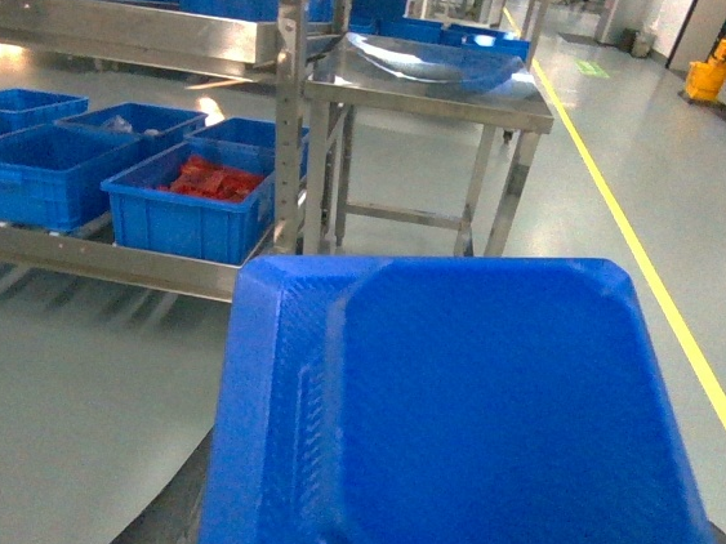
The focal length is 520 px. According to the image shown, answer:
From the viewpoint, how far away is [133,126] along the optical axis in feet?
6.570

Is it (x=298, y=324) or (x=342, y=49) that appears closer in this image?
(x=298, y=324)

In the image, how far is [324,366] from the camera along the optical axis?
0.219 ft

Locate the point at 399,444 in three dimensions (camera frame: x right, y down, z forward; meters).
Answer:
(0.004, 0.021, 0.063)

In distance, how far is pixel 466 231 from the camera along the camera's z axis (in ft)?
6.258

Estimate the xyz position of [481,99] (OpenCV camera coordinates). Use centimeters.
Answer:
(26.6, -38.7, 117.2)

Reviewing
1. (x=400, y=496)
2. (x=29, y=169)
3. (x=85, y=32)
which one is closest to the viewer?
(x=400, y=496)

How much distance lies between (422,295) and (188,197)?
122.3cm

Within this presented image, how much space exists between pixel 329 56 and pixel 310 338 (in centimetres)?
141.5

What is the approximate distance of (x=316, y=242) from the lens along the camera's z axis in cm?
139.7

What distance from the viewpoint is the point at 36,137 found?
1.560 metres

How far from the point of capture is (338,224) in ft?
6.639

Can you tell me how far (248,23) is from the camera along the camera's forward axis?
0.940m

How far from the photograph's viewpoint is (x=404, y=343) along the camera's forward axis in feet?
0.219

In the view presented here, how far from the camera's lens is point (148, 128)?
2.076 meters

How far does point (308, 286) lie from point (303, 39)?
1.119 meters

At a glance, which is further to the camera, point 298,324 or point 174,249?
point 174,249

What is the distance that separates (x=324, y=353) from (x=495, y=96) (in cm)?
126.3

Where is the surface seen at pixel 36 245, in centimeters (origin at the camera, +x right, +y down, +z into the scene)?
(-80.6, -6.5, 127.9)

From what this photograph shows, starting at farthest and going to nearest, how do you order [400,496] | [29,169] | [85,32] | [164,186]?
[164,186] > [29,169] > [85,32] > [400,496]

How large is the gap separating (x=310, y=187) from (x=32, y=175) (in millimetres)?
676

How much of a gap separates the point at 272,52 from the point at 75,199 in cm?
66.4

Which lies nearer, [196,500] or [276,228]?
[196,500]
